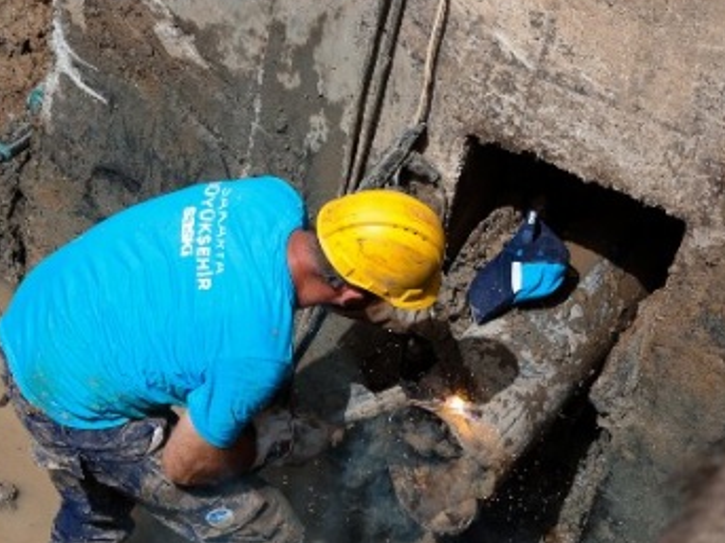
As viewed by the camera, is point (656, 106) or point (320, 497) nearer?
point (656, 106)

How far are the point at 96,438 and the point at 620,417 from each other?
1961mm

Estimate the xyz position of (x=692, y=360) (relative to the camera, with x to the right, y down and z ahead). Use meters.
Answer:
(1.16, 0.31, 5.32)

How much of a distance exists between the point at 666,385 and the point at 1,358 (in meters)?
2.34

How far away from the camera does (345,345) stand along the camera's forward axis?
19.2 ft

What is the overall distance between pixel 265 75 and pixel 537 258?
125cm

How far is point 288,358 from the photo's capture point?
14.4 feet

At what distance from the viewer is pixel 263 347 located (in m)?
4.34

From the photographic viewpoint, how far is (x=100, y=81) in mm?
6255

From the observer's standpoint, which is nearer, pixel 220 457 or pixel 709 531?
pixel 709 531

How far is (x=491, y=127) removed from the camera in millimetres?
5308

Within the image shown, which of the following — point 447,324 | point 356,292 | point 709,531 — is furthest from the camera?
point 447,324

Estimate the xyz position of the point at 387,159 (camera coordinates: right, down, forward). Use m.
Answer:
(0.09, -0.40, 5.45)

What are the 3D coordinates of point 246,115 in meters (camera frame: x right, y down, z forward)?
(-0.45, -0.61, 5.89)

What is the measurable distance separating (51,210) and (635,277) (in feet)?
8.58

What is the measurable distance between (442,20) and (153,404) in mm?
1663

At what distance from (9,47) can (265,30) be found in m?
1.55

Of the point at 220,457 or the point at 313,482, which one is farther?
the point at 313,482

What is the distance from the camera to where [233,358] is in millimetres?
4359

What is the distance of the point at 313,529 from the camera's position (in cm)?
594

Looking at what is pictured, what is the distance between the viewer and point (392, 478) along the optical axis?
5556 millimetres

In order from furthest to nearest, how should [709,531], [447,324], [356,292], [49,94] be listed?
[49,94], [447,324], [356,292], [709,531]

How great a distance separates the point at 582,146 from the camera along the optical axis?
16.9 ft
